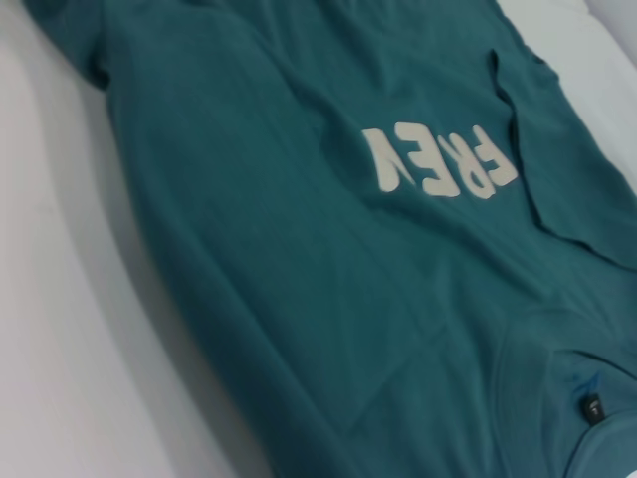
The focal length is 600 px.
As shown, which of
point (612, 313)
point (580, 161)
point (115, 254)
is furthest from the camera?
point (580, 161)

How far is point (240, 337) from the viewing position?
0.21 metres

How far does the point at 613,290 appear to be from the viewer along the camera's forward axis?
42.5 centimetres

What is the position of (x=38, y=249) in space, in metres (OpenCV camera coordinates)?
(-0.089, 0.002, 0.199)

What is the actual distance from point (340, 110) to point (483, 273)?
120 millimetres

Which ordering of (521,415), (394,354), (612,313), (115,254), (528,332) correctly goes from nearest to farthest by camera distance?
1. (115,254)
2. (394,354)
3. (521,415)
4. (528,332)
5. (612,313)

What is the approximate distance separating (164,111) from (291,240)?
0.07 metres

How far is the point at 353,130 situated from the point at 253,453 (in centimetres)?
16.9

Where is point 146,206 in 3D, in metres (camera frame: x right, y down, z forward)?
(-0.059, -0.013, 0.216)

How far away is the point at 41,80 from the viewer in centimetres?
23.5

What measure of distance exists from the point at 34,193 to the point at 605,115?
0.59m

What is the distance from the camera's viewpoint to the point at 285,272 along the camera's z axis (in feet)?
0.78

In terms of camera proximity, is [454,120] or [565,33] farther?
[565,33]

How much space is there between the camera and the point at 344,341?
0.24 meters

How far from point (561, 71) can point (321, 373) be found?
0.52m

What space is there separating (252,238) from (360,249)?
0.06 meters

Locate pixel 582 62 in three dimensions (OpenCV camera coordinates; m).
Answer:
(0.303, -0.203, 0.685)

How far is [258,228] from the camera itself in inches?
9.45

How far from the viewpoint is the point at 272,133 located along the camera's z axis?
274 mm

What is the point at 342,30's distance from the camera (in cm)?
38.4

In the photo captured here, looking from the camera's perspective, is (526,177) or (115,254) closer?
(115,254)

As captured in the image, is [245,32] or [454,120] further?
[454,120]

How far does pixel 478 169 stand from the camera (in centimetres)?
40.3
